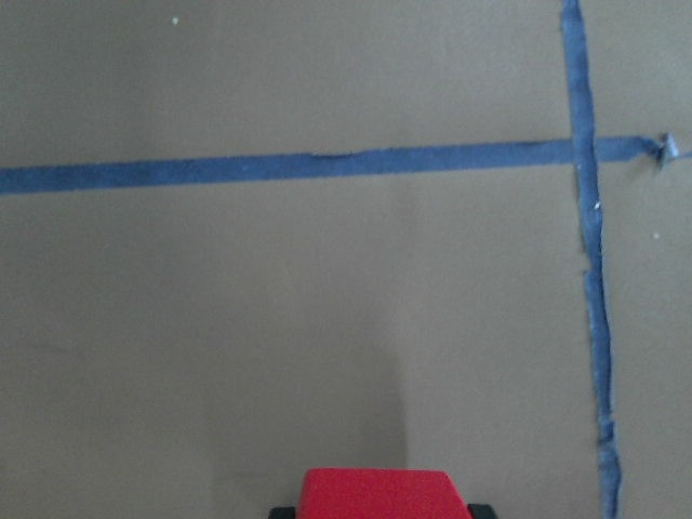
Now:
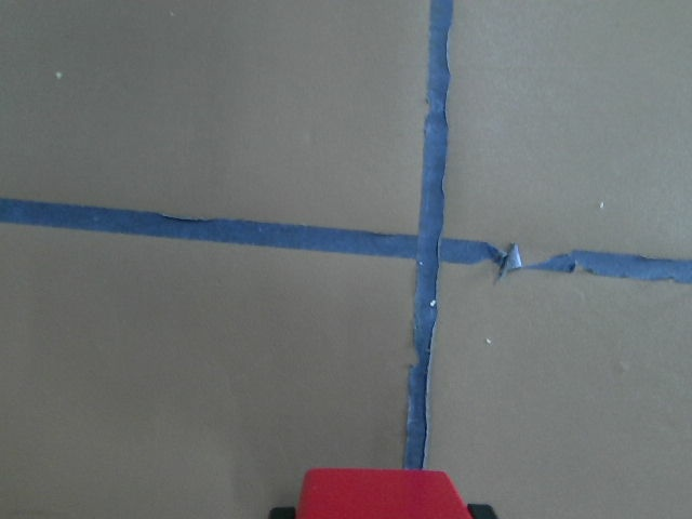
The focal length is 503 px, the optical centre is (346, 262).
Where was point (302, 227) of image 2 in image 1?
[454, 147]
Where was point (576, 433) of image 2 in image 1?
out of view
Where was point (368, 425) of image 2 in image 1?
[552, 334]
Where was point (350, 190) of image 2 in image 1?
[497, 102]
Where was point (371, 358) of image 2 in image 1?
[545, 268]
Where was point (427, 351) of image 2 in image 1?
[599, 255]
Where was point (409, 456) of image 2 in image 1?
[597, 361]
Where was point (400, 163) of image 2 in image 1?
[543, 67]
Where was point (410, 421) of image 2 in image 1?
[592, 326]
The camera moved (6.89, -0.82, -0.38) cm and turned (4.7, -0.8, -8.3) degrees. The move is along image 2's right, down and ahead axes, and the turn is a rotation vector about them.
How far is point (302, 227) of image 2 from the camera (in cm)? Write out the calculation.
Match in image 1: (454, 147)
Lens distortion: small
Without the rotation = (454, 147) rotated by (-4.7, 0.8, 8.3) degrees = (472, 206)
Shift in x = 472 - 302 = 170 px
Pixels from centre = 472 - 346 = 126 px
Depth = (focal length × move right - pixels from centre × move ahead) / shift = (503 × 6.89 - 126 × (-0.38)) / 170 = (3465.67 - (-47.88)) / 170 = 3513.55 / 170 = 20.7 cm
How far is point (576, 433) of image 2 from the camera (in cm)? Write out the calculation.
Match in image 1: out of view, so can't triangulate
Depth ≈ 20.0 cm
